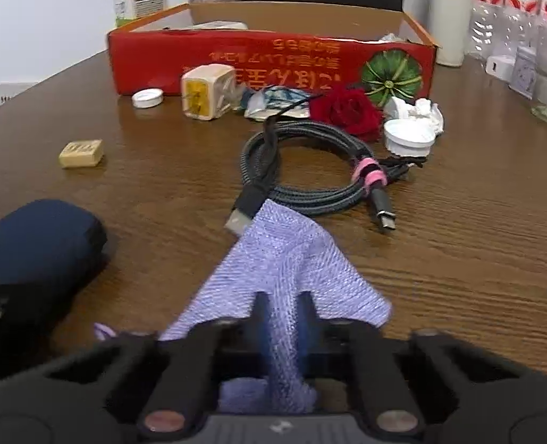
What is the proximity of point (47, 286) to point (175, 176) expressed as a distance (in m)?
0.13

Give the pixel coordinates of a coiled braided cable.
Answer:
(308, 169)

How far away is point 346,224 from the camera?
22.3cm

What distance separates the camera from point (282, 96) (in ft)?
1.10

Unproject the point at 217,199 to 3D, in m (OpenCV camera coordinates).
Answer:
(-0.035, -0.014, 0.242)

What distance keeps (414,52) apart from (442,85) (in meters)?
0.15

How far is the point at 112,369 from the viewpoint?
0.231ft

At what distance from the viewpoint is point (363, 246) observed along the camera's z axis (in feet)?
0.68

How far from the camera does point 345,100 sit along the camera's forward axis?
0.28 metres

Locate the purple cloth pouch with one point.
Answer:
(282, 281)

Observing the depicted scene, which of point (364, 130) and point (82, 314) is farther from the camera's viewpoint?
point (364, 130)

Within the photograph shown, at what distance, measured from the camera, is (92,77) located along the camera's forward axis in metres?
0.47

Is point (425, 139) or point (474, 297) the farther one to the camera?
point (425, 139)

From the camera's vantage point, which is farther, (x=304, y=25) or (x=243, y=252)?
(x=304, y=25)

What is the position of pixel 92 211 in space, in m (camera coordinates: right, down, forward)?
(-0.115, -0.006, 0.232)

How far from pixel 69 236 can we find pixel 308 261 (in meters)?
0.11

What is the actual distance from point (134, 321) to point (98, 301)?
0.02 metres

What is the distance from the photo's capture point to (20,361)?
145mm

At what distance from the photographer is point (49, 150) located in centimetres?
30.0
